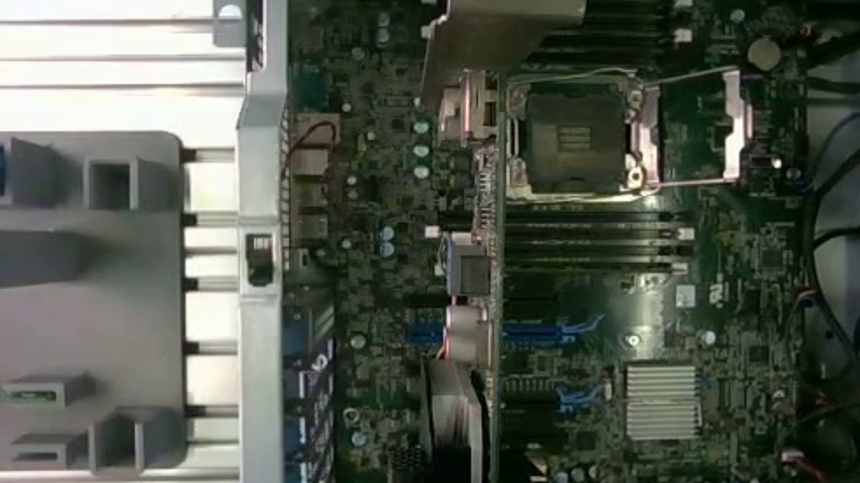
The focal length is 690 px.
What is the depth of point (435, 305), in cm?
41.1
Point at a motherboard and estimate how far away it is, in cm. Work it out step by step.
Position in the image: (648, 286)
Opposite edges: (310, 252), (797, 245)
Apparent size = √((797 - 310)² + (252 - 245)²) = 487 px
Actual size ≈ 29.4 cm
Distance from the camera = focal length · actual size / apparent size = 690 · 29.4 / 487 = 41.7 cm
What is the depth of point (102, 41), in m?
0.423
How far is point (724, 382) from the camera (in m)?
0.418
